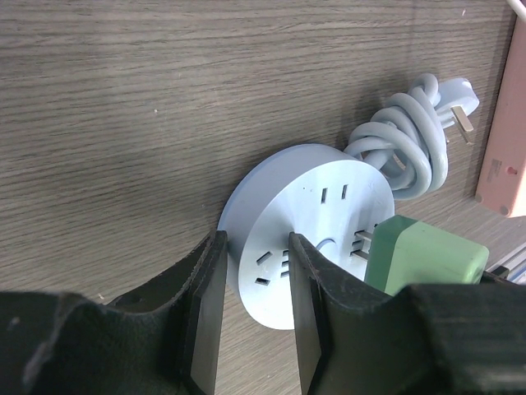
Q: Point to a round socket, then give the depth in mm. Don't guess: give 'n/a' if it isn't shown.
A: (x=320, y=213), 157 mm
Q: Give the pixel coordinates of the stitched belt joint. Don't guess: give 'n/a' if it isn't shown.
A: n/a
